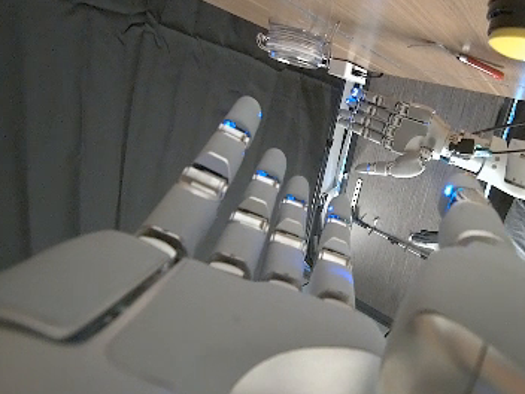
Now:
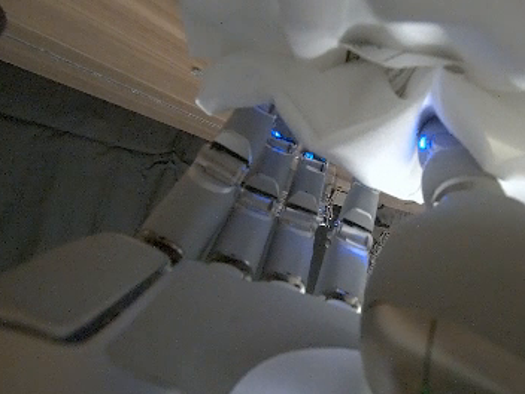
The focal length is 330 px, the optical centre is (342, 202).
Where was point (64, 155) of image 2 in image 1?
[26, 14]
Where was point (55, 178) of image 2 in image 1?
[24, 42]
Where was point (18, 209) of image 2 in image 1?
out of view
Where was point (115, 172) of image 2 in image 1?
[89, 36]
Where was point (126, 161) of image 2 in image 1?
[97, 23]
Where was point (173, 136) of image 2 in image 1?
out of view
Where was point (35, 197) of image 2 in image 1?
[8, 65]
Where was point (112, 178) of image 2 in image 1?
[87, 43]
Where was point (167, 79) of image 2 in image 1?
out of view
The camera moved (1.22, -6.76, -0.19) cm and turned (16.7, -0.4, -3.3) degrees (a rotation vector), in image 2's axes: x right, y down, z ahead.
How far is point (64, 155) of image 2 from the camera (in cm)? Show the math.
Same point in image 1: (26, 14)
Lens distortion: small, but non-square pixels can throw off triangulation
Estimated depth ~ 62.1 cm
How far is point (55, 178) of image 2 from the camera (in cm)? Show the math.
Same point in image 1: (24, 42)
Lens distortion: small, but non-square pixels can throw off triangulation
Estimated depth ~ 62.4 cm
